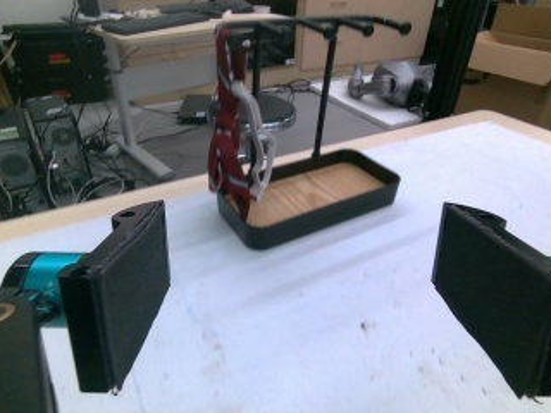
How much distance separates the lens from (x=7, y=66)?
2.183 meters

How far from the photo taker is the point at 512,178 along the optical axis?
0.503 metres

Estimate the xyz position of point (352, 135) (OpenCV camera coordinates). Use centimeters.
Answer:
(43.9, -41.1, 216.9)

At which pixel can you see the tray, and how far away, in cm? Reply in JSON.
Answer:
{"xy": [321, 195], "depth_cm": 43.8}

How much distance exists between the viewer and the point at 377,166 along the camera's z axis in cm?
46.4

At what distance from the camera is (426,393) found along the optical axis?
0.255 m

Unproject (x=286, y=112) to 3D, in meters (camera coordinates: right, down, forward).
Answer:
(0.037, -0.324, 1.296)

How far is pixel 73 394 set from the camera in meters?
0.243

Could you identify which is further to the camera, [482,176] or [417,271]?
[482,176]

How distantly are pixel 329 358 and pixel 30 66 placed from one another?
266.7 centimetres

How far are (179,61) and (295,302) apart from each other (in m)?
1.774

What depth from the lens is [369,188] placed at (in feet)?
1.479

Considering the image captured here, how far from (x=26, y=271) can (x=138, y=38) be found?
4.441 feet

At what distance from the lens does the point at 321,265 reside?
354 millimetres

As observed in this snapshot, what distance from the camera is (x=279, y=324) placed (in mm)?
298

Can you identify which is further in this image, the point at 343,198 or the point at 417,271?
the point at 343,198

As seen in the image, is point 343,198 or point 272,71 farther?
point 272,71

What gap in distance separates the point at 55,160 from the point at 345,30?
2343mm

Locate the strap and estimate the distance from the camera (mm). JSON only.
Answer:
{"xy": [233, 129], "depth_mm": 329}
